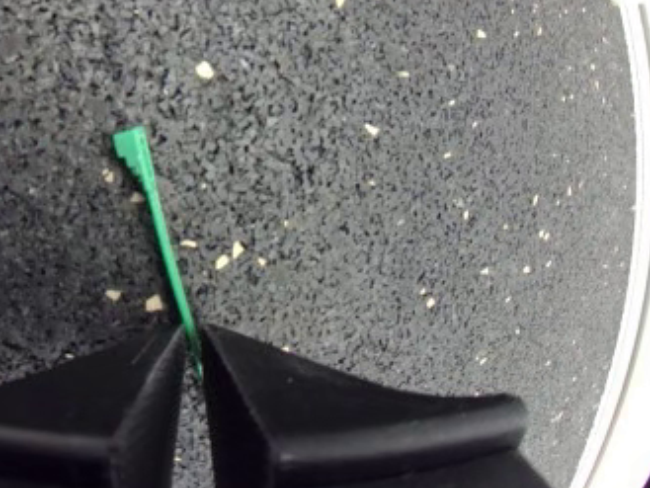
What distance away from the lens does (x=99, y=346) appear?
0.099m

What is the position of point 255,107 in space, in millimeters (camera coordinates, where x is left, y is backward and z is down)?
(17, -111, -35)

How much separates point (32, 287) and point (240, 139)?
0.207 feet

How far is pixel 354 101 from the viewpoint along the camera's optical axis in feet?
0.423

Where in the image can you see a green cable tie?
[139,161]

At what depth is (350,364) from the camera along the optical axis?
0.481 ft

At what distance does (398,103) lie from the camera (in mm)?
139

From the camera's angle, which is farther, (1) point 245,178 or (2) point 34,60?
(1) point 245,178

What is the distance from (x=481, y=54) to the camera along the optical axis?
0.529ft

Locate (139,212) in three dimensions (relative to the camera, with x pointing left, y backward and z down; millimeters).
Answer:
(43, -99, -7)

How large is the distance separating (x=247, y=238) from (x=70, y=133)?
52 millimetres

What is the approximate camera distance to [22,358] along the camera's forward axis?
8.8 centimetres

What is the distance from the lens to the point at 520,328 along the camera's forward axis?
0.212 meters

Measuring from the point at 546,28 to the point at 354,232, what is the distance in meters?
0.161

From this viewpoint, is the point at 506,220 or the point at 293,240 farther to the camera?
the point at 506,220

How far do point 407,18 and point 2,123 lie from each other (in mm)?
126

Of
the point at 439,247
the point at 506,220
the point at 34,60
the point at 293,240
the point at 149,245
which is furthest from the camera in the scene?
the point at 506,220

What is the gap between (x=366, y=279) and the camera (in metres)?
0.143
